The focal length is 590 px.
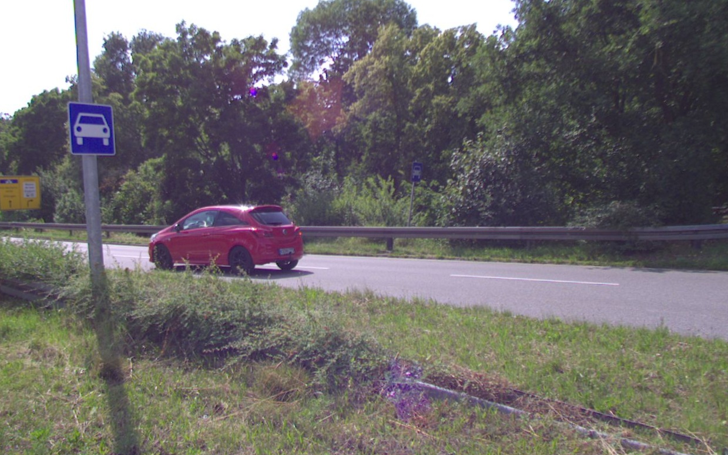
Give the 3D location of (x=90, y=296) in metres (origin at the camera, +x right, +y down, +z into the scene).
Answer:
(-3.10, 0.77, 6.34)

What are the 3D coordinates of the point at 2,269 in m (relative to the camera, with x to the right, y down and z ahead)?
(-4.96, 0.56, 7.51)

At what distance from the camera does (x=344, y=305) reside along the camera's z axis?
723cm

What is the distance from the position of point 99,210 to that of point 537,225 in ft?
95.8

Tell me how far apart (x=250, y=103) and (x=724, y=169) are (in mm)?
16741

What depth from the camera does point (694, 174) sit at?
620 inches

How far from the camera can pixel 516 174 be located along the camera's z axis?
55.1 feet

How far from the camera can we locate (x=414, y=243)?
18.2m

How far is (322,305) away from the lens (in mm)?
7360

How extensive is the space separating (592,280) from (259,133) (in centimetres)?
1529

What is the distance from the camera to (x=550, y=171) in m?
16.7

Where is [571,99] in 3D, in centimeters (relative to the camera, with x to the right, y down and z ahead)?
(547, -332, 1641)

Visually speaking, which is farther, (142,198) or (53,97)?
(53,97)

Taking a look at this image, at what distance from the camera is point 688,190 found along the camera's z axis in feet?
50.5

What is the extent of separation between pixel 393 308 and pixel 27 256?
4.69 m

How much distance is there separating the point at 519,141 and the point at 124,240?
18563 millimetres

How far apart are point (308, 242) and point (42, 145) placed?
74575 millimetres

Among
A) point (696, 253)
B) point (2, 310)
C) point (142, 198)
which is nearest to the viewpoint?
point (2, 310)

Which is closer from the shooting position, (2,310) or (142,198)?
(2,310)

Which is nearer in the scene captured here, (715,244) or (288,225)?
(288,225)

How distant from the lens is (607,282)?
1065 cm

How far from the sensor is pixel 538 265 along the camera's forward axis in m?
14.5

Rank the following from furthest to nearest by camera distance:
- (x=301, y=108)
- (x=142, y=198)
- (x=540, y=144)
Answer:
(x=142, y=198) → (x=301, y=108) → (x=540, y=144)
